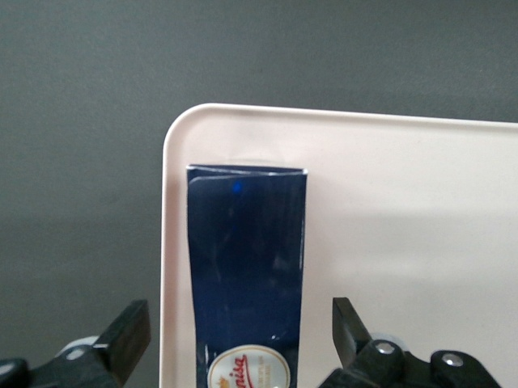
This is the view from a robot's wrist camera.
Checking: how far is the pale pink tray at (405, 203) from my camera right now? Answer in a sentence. From the lens, the pale pink tray at (405, 203) is about 23.0 cm away.
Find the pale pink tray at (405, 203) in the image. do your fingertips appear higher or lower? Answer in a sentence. The fingertips are lower in the image.
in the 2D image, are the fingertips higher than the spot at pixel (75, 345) Yes.
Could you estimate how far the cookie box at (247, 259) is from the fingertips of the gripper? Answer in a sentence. The straight-line distance between the gripper tips and the cookie box at (247, 259) is 6.3 cm.
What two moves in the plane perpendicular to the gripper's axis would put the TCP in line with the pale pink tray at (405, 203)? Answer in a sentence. Relative to where the gripper currently aims, the pale pink tray at (405, 203) lies 11.8 cm to the right and 3.7 cm up.
